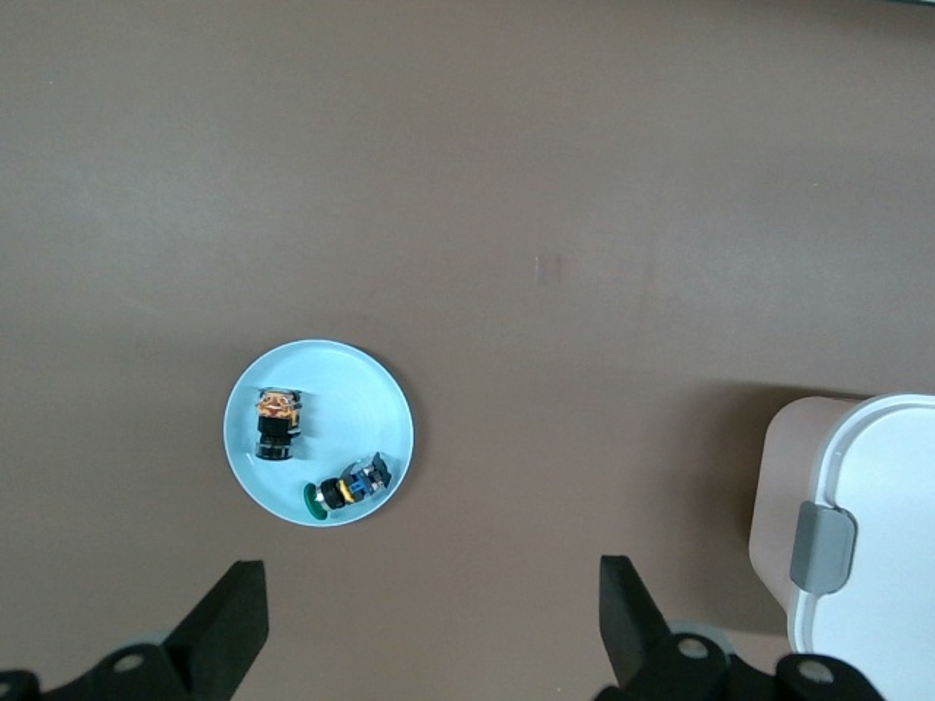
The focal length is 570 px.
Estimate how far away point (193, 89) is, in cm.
53.4
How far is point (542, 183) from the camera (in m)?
0.536
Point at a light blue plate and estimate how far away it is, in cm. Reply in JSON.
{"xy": [355, 408], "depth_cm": 56.2}
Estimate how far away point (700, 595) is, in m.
0.573
